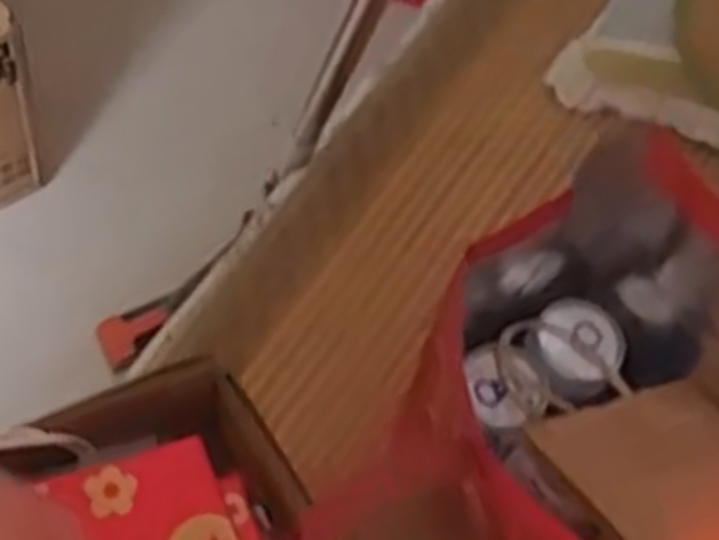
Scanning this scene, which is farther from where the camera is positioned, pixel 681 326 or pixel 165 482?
pixel 681 326

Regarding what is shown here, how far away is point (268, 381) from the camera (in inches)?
36.88

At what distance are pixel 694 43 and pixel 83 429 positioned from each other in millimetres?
635

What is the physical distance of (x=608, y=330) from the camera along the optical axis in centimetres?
88.6

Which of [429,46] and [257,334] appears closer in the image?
[257,334]

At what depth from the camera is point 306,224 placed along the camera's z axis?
98.3 centimetres

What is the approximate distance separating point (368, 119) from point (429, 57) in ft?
0.277

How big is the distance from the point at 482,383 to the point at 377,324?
0.436ft

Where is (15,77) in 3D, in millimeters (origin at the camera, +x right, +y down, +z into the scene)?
(-394, -221, 1374)

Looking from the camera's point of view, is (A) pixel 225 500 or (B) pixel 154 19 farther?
(B) pixel 154 19

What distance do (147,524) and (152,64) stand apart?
127.8 centimetres

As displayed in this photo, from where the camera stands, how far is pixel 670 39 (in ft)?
3.453

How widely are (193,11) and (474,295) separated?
3.692 ft

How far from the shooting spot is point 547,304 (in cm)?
88.1

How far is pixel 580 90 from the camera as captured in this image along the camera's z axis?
3.517 ft

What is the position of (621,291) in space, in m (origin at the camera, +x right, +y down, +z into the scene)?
(0.178, 0.014, 0.892)

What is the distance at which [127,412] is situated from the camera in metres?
0.649

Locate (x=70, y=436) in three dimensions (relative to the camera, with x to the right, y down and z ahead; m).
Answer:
(-0.151, 0.088, 0.636)

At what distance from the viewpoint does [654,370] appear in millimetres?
877

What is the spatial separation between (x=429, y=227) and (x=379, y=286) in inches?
2.53

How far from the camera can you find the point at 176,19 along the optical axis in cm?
181.9

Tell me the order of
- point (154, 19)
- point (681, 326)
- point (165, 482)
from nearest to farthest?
point (165, 482) < point (681, 326) < point (154, 19)

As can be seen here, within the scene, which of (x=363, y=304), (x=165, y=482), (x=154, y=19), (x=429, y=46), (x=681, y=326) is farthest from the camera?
(x=154, y=19)
